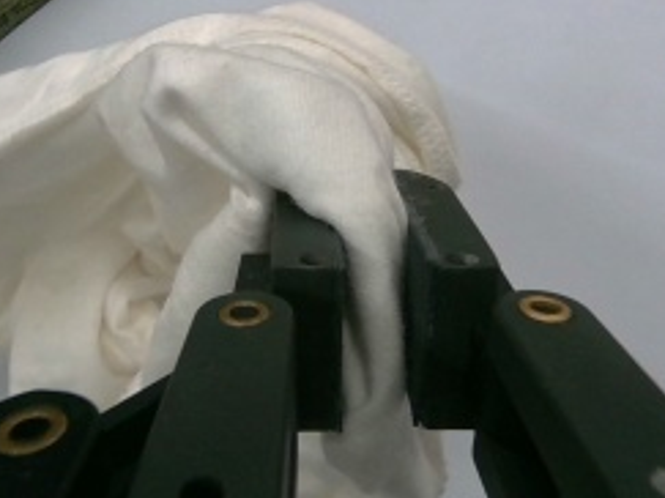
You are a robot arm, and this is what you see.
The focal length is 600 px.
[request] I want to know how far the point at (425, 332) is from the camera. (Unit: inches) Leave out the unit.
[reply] 3.3
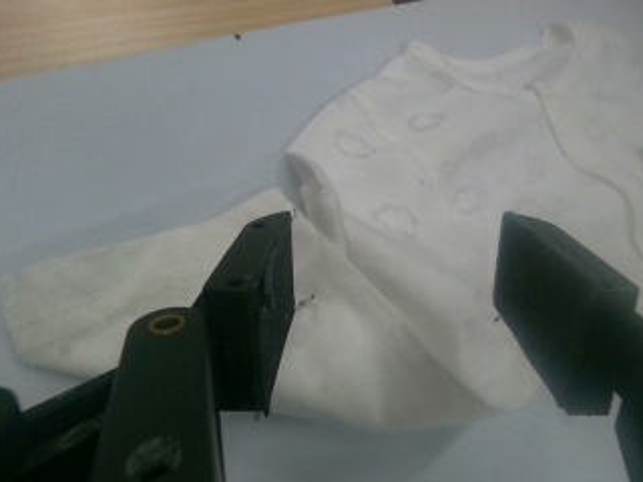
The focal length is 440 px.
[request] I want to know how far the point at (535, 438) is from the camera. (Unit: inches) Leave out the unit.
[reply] 6.0
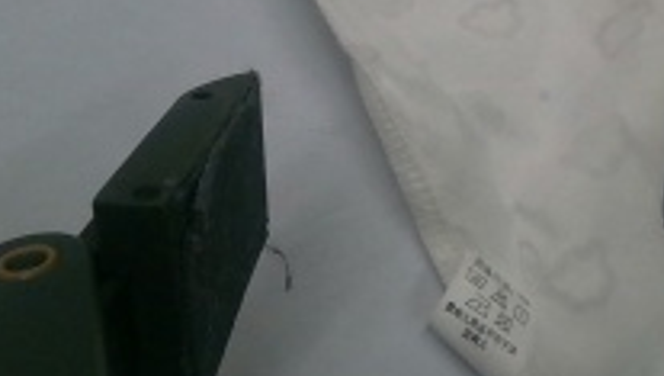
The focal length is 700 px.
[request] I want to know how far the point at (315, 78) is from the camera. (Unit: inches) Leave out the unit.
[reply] 6.3
